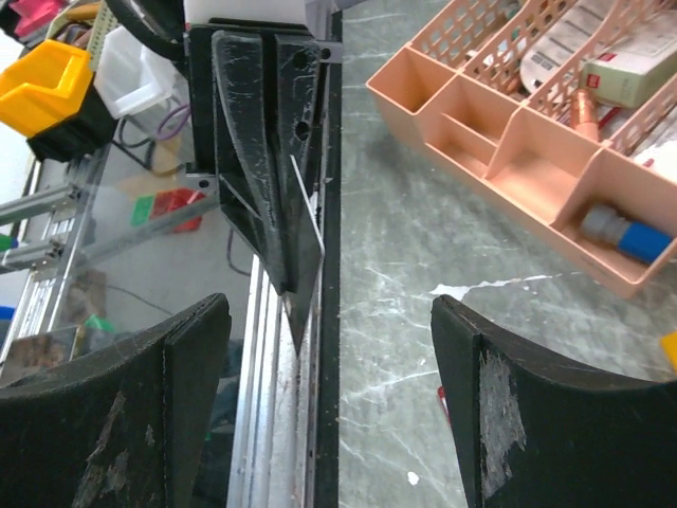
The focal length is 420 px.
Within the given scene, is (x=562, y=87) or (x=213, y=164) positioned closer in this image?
(x=213, y=164)

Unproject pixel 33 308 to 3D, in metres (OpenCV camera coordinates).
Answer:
(-0.530, 0.097, 0.696)

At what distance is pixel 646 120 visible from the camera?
0.35 m

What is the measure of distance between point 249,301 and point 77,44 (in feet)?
2.39

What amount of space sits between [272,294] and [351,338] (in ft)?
0.40

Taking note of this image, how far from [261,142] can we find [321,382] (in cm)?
31.5

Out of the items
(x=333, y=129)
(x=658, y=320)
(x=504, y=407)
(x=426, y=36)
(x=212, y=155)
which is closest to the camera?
(x=504, y=407)

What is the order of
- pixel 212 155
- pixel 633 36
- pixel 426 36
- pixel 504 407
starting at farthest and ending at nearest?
1. pixel 426 36
2. pixel 633 36
3. pixel 212 155
4. pixel 504 407

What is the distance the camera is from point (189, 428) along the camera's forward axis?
110 mm

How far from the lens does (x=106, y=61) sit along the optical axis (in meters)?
0.77

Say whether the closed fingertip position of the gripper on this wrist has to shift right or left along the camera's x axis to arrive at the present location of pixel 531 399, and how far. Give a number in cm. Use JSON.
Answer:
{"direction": "right", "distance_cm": 3.5}

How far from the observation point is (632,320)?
351mm

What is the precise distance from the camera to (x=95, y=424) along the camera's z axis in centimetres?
6.9

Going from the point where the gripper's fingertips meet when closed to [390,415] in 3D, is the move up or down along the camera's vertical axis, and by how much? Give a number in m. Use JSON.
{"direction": "down", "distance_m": 0.141}

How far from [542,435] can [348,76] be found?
615 millimetres

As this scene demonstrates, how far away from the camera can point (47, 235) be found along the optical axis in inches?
30.23

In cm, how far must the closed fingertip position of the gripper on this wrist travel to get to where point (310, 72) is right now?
11.5

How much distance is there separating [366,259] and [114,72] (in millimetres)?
649

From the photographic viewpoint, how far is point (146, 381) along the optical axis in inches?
3.42

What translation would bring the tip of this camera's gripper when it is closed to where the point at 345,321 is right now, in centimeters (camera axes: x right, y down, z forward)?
(0.2, 6.0, 30.7)

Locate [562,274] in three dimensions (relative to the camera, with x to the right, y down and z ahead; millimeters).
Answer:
(202, 22, 387)

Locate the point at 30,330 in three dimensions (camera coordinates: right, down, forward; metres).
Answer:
(-0.518, 0.130, 0.673)

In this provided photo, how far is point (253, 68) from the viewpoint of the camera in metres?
0.19

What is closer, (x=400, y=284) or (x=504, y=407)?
(x=504, y=407)

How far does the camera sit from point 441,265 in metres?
0.44

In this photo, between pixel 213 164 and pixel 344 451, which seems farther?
pixel 344 451

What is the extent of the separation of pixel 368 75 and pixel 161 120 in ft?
1.36
